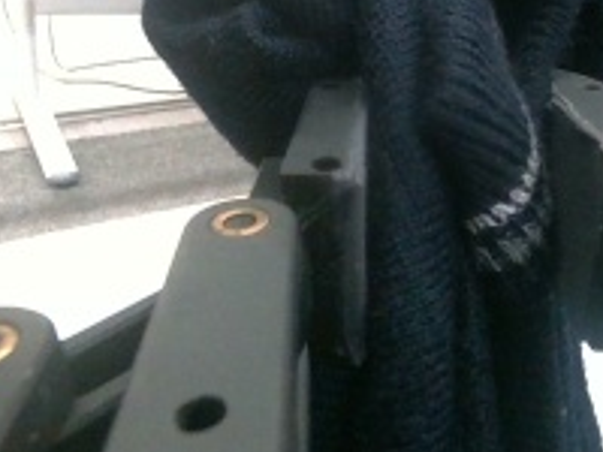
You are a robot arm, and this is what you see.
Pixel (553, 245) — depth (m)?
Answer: Roughly 0.084 meters from the viewpoint.
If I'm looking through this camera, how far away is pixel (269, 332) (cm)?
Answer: Pixel (269, 332) sits about 6.3 centimeters away.
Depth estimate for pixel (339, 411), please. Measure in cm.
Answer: Approximately 8.6 centimeters.
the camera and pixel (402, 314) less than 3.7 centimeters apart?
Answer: No.
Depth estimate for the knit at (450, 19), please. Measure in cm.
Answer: Estimated at 8.3 centimeters.
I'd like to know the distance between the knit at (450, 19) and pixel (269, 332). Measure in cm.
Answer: Straight line: 4.8 centimeters.
